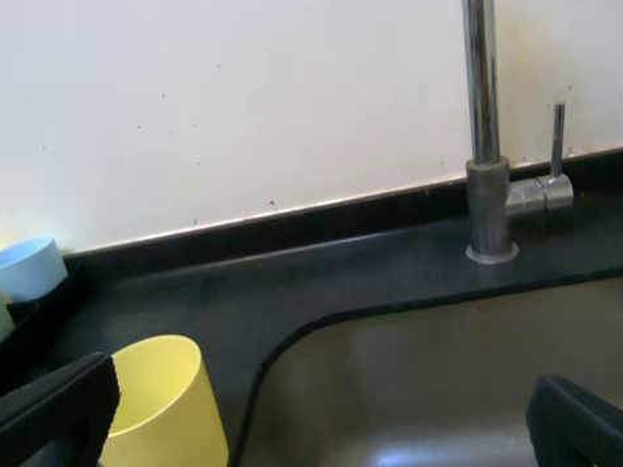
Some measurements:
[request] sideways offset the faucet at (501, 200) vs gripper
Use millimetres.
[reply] 153 millimetres right
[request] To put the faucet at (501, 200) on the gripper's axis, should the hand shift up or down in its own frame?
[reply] down
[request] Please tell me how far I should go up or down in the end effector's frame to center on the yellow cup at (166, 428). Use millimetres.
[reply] 109 millimetres down
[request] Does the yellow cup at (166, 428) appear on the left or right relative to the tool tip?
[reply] left
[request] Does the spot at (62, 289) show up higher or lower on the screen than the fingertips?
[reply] higher
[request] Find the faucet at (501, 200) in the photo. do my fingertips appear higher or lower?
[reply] lower
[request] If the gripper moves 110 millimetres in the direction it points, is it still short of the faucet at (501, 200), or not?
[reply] yes
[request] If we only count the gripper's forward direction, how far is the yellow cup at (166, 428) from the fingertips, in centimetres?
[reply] 7.0 centimetres
